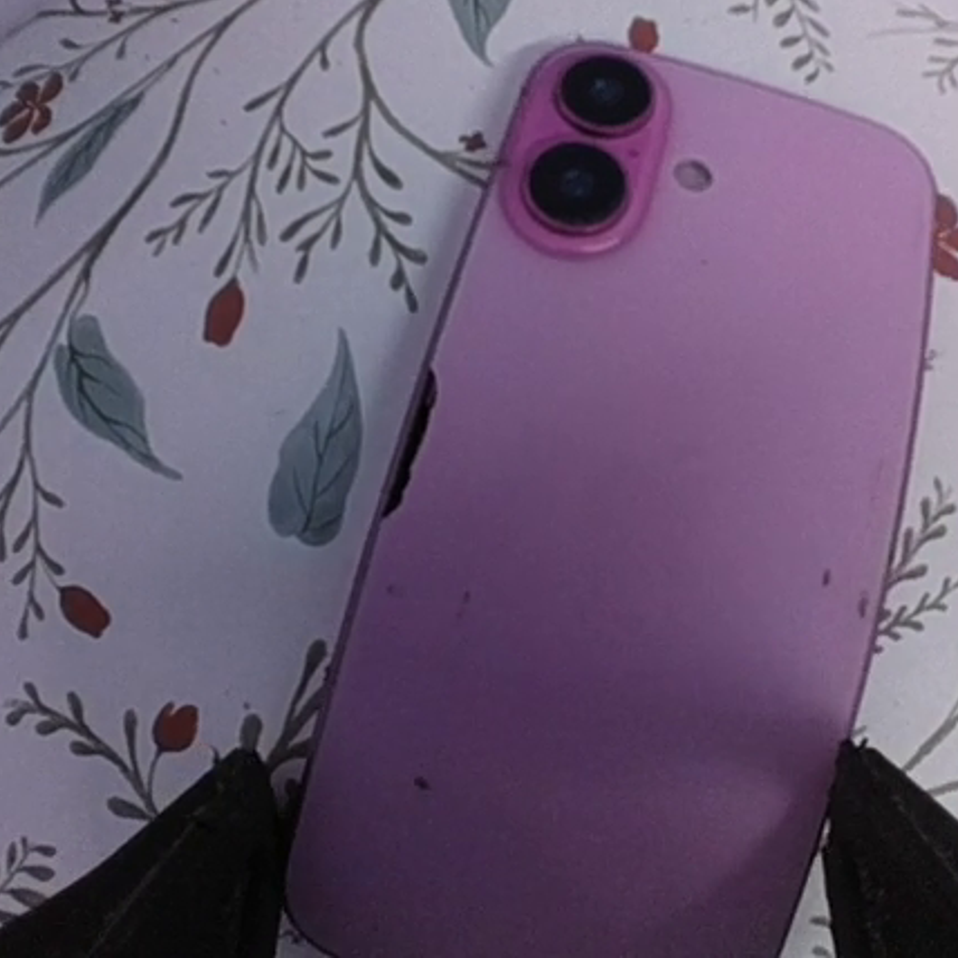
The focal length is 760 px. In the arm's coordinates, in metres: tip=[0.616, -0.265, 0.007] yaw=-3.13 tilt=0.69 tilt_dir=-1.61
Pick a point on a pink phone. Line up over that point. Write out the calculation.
Pink phone: at (605, 656)
Where the gripper would land: (552, 795)
Error right in the image ≈ 0.007 m
Error up in the image ≈ 0.020 m
Image right, in the arm's axes = (cos(yaw), sin(yaw)) = (cos(-3.13), sin(-3.13)) = (-1.000, -0.012)
Image up, in the arm's axes = (-sin(yaw), cos(yaw)) = (0.012, -1.000)
Move = error right × image right + error up × image up = 0.007 × (-1.000, -0.012) + 0.020 × (0.012, -1.000) = (-0.007, -0.020) m
Target = tip + move = (0.616, -0.265) + (-0.007, -0.020) = (0.609, -0.285) m
Distance to move = √((-0.007)² + (-0.020)²) = 0.021 m
Lined up to begin with (within 0.02 m)? 0.021 ≥ 0.02, so no
